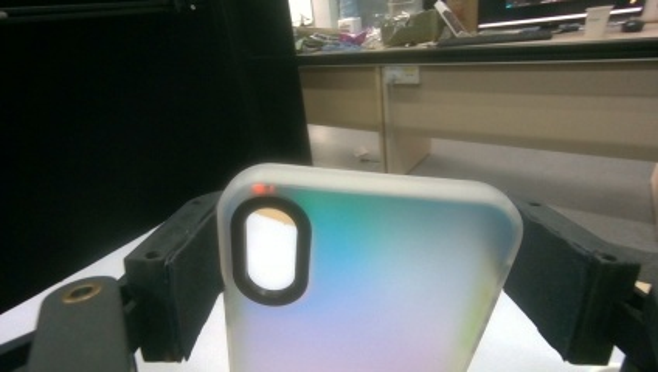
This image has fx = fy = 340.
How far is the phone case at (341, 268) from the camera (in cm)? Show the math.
Real span ≈ 7.0 cm
Edge pixels: (222, 268), (509, 268)
Span in the image = 509 - 222 = 287 px
Depth = focal length × real span / span in the image = 340 × 7.0 / 287 = 8.3 cm
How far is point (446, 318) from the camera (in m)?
0.087
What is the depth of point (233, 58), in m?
1.394
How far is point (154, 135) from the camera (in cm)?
123.1
